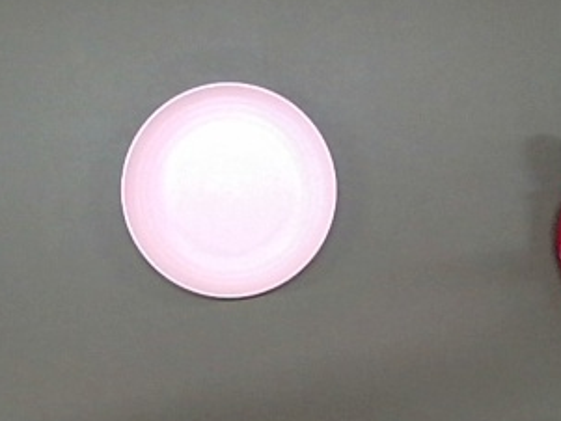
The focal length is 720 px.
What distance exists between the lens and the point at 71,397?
0.672 meters

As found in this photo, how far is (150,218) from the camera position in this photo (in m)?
0.667

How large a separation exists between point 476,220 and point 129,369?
1.189 feet

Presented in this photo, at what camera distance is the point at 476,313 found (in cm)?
70.4

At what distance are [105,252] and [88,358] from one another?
102 mm

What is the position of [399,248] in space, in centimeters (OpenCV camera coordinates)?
(11.4, 3.7, 69.9)

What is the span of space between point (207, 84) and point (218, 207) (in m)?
0.118

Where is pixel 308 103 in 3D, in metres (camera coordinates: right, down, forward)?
(0.026, -0.102, 0.696)

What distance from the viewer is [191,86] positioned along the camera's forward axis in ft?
2.257

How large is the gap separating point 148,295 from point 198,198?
0.340ft

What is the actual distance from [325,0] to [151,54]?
17.3cm

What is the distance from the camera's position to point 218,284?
672 millimetres

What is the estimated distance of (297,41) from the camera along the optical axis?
0.697 m

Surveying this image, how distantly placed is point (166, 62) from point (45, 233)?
0.651ft

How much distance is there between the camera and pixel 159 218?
671 millimetres

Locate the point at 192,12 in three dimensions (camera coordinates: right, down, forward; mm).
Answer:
(-84, -188, 690)

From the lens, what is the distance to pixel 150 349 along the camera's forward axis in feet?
2.227

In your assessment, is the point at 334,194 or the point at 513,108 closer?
the point at 334,194

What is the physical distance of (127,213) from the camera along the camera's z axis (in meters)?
0.658
